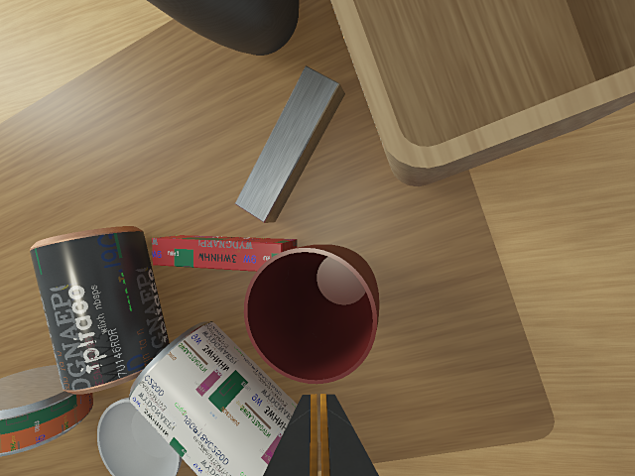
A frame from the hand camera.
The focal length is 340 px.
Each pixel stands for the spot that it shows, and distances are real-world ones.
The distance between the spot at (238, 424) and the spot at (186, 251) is 4.8 inches.
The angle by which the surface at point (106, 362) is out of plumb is 53 deg.
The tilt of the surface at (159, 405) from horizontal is 2 deg.
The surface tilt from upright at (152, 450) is 89 deg.
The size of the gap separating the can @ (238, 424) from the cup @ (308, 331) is 2.3 inches.
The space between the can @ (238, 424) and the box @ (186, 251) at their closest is 1.6 inches.
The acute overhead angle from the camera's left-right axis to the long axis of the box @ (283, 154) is 59 deg.
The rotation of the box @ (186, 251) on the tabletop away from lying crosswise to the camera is 1 deg.
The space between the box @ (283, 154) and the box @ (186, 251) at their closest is 0.5 inches.
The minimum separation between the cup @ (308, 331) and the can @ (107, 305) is 4.5 inches.
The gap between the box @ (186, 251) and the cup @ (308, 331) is 0.4 inches.
